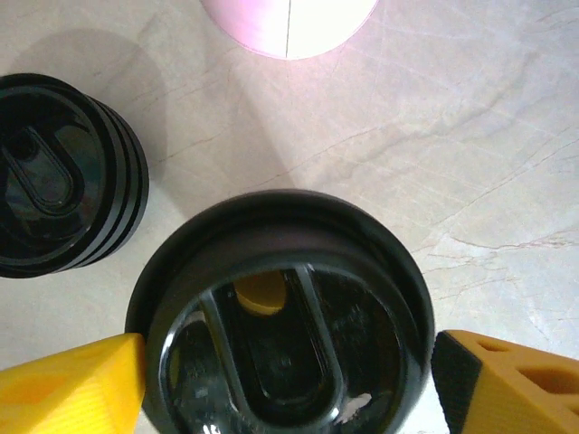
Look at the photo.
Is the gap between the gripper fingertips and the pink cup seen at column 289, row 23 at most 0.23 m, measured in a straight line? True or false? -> true
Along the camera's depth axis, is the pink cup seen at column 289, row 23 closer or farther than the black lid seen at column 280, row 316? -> farther
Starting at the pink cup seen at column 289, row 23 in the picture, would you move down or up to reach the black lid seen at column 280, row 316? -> down
